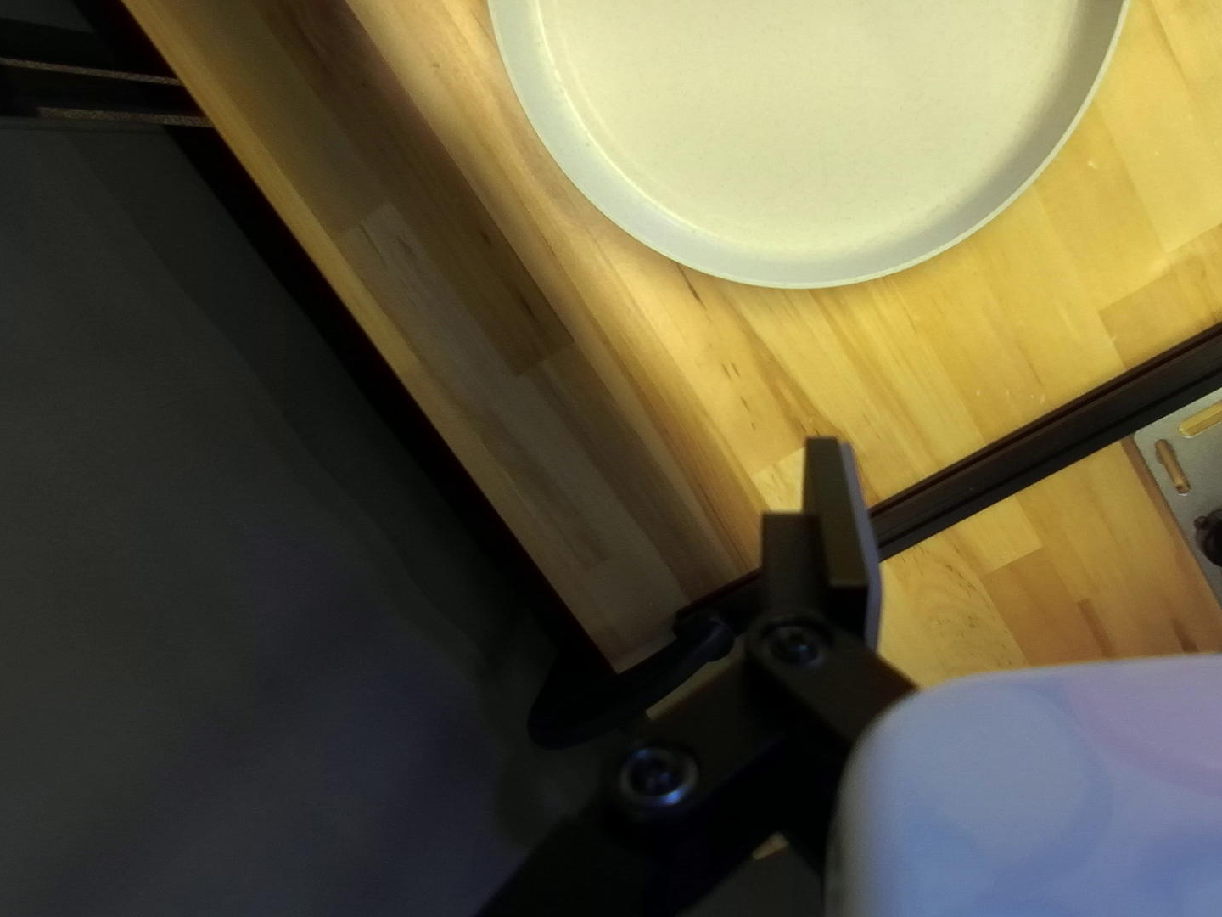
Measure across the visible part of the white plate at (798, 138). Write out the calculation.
True size ≈ 21.2 cm
Opposite edges: (545, 143), (1061, 143)
Size in the image = 1061 − 545 = 516 px
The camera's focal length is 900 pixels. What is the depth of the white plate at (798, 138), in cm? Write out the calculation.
Depth = focal length × true size ÷ size in the image = 900 × 21.2 ÷ 516 = 37.0 cm
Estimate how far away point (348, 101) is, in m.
0.393
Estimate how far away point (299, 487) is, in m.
0.465
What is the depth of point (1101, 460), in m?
0.425
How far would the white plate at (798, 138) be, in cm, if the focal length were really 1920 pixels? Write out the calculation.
Depth = focal length × true size ÷ size in the image = 1920 × 21.2 ÷ 516 = 78.9 cm
